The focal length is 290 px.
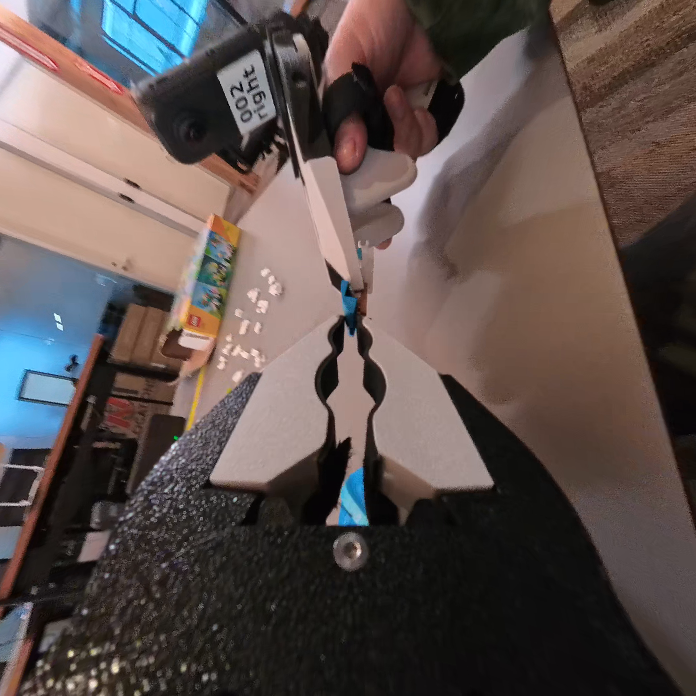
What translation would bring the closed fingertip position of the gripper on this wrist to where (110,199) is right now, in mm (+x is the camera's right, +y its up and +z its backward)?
(-2925, 1809, -3437)

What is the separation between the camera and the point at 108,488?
1.968 m

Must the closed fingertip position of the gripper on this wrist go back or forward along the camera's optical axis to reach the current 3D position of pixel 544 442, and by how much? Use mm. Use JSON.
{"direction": "back", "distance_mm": 24}

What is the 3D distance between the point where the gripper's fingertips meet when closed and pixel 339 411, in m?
0.106

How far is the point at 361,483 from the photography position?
0.606 feet

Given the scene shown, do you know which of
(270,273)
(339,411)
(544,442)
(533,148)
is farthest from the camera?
(270,273)

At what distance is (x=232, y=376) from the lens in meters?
0.435

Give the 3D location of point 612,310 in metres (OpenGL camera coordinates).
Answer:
(0.111, 0.016, -0.123)

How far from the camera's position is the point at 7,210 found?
9.717 ft

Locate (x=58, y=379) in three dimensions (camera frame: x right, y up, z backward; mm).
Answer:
(-1893, -205, -1910)

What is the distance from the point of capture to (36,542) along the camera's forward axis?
1227mm

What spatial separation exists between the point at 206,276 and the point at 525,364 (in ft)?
1.857

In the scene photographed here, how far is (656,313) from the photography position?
0.233 metres

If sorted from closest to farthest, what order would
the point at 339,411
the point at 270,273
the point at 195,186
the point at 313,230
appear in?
the point at 339,411, the point at 313,230, the point at 270,273, the point at 195,186

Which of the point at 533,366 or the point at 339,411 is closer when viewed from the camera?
the point at 533,366

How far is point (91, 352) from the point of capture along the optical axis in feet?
4.591

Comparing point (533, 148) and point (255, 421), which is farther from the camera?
point (533, 148)

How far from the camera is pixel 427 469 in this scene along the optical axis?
67 mm

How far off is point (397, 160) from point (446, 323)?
96 mm

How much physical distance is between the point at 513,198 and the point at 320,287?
192mm

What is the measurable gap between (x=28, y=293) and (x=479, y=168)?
14.123 feet

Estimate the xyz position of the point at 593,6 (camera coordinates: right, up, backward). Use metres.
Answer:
(0.766, 1.066, -0.911)

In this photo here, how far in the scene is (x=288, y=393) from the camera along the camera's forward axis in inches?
3.46

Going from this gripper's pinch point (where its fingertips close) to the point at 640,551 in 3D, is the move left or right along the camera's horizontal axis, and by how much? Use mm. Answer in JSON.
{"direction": "right", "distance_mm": 99}

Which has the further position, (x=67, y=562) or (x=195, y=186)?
(x=195, y=186)

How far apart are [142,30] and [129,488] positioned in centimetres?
654.0
